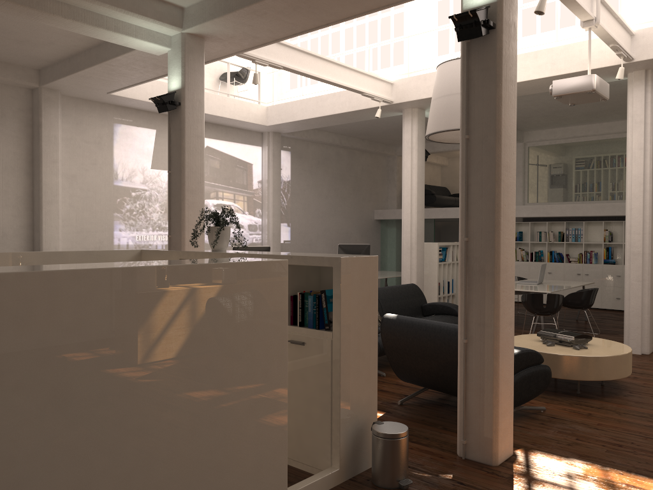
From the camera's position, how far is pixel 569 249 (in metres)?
16.8

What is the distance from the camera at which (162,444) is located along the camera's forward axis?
3.45 metres

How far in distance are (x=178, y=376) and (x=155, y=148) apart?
434 inches

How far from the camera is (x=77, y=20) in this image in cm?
724

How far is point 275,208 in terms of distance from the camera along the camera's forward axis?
1620cm

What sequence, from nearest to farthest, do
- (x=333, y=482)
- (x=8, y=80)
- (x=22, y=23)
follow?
(x=333, y=482) → (x=22, y=23) → (x=8, y=80)

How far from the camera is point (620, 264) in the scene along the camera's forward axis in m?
15.9

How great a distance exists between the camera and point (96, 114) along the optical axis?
1248 centimetres

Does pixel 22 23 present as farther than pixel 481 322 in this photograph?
Yes

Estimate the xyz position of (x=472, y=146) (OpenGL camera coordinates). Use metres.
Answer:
(1.35, 0.91, -5.23)

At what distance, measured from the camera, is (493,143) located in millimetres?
5099

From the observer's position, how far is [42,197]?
37.0 ft

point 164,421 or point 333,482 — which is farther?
point 333,482

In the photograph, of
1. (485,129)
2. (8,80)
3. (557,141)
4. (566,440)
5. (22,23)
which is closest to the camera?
(485,129)

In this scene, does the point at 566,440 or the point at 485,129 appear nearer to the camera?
the point at 485,129

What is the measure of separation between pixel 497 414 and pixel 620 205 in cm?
1216

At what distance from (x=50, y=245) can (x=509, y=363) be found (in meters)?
9.58

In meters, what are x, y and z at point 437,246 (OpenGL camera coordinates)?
(2.67, -0.04, -13.58)

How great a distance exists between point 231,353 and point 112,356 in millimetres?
869

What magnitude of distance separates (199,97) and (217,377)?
18.5 feet

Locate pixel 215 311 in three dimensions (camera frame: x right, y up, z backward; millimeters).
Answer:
(-736, -436, -3739)

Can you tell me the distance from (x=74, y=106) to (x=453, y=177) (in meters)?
15.8

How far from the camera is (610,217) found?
16196 mm
